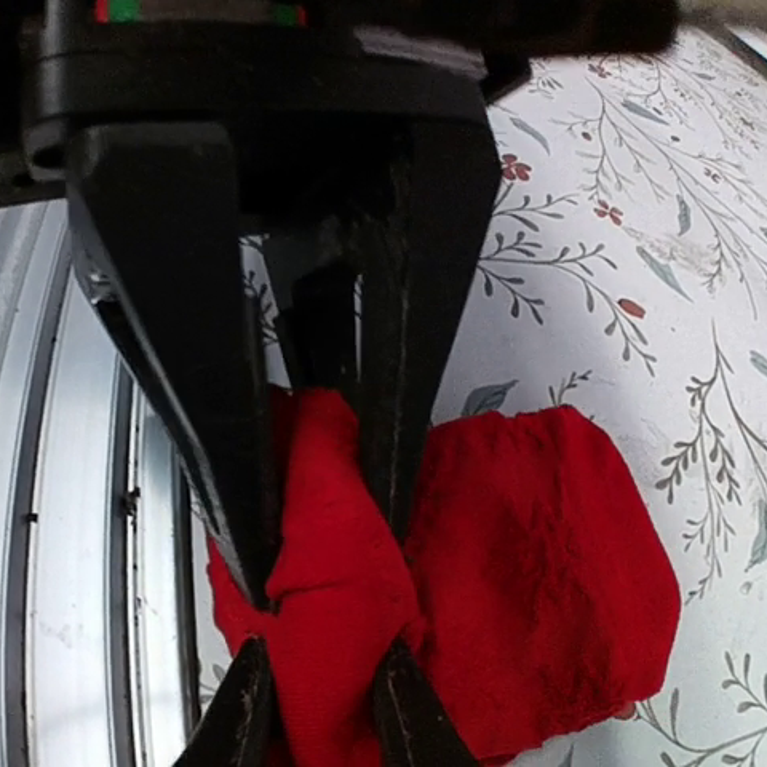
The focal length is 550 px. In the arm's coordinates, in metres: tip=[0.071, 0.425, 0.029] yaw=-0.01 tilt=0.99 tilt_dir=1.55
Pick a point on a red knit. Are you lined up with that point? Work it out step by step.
Red knit: at (532, 598)
Where the gripper would land if lowered vertically: (324, 658)
Gap right in the picture ≈ 0.048 m
Gap up in the picture ≈ 0.011 m
Picture right, in the arm's axes = (cos(yaw), sin(yaw)) = (cos(-0.01), sin(-0.01)) = (1.000, -0.010)
Picture up, in the arm's axes = (-sin(yaw), cos(yaw)) = (0.010, 1.000)
Move = gap right * picture right + gap up * picture up = 0.048 * (1.000, -0.010) + 0.011 * (0.010, 1.000) = (0.048, 0.011) m
Goal = tip + move = (0.071, 0.425) + (0.048, 0.011) = (0.119, 0.436) m
Length of the move = sqrt(0.048^2 + 0.011^2) = 0.049 m
Lined up (within 0.02 m)? 0.049 >= 0.02, so no
